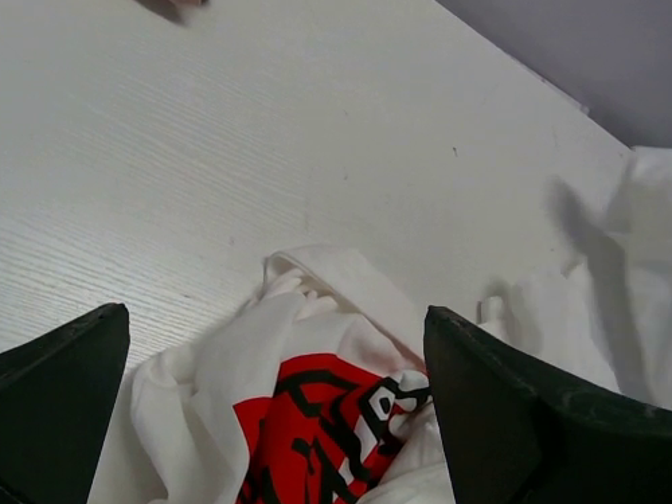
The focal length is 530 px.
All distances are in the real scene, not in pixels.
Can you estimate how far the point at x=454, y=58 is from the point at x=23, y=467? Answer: 22.0in
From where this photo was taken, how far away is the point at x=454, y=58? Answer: 22.1in
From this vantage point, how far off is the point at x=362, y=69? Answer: 19.0in
